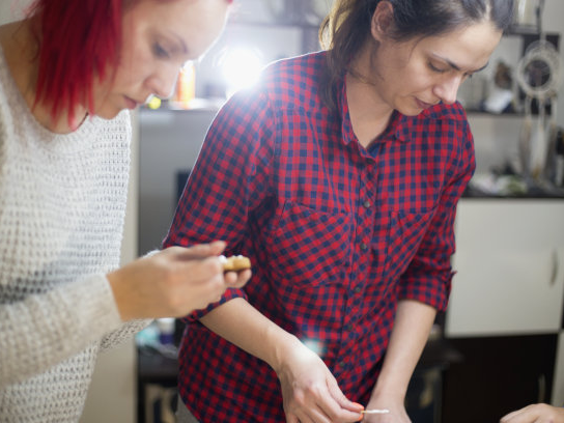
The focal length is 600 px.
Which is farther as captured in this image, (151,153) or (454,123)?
(151,153)

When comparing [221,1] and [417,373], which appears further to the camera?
[417,373]

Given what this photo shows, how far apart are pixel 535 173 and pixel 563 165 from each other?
0.23 metres

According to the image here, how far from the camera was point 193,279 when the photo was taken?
76cm

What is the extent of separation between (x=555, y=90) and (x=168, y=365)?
2199 millimetres

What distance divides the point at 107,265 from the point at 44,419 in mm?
261

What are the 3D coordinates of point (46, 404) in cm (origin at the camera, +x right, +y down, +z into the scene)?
(-37, 31, 94)

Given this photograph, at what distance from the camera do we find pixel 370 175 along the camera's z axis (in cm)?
117

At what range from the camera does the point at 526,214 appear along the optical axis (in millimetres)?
2676

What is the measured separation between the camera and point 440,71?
1058 millimetres

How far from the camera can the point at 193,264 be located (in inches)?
30.0

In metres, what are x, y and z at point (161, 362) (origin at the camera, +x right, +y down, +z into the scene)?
(-0.50, 0.62, 2.46)

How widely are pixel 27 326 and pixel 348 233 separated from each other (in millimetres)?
601

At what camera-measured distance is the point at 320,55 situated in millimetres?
1197

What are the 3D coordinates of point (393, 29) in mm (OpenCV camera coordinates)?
(196, -320, 1051)

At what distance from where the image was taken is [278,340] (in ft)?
3.35

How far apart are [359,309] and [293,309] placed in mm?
138

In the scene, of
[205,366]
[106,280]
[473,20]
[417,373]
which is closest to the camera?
[106,280]

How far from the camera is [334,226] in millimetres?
1110

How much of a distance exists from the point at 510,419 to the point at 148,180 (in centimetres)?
221

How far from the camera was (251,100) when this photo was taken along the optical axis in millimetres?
1076

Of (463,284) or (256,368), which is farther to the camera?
(463,284)

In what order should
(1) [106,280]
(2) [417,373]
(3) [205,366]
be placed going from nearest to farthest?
(1) [106,280]
(3) [205,366]
(2) [417,373]
